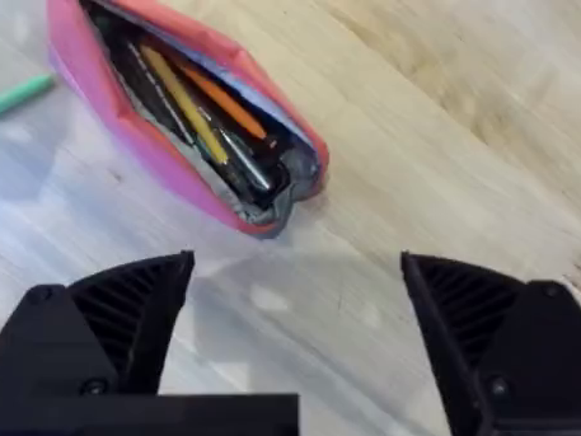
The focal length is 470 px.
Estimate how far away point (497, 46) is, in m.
0.39
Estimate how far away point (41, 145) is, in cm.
36.4
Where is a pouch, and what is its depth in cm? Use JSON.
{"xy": [82, 59], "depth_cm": 29.3}
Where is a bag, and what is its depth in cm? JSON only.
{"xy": [164, 140], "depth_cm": 28.8}
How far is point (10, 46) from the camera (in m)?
0.36
